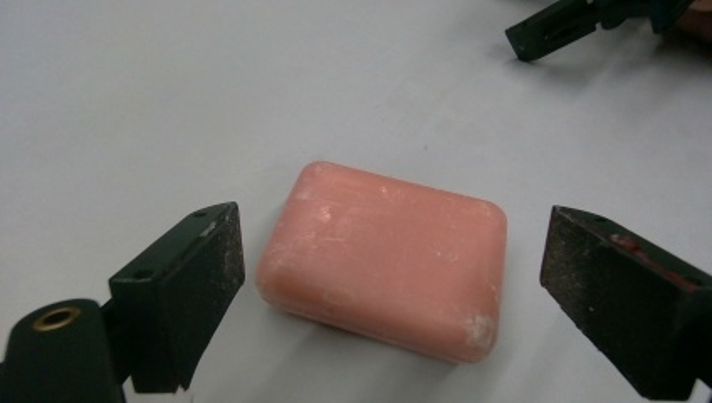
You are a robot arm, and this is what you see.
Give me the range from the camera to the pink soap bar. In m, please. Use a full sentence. From where the picture was taken, the pink soap bar is about 0.115 meters away.
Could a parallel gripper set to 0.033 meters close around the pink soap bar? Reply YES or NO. NO
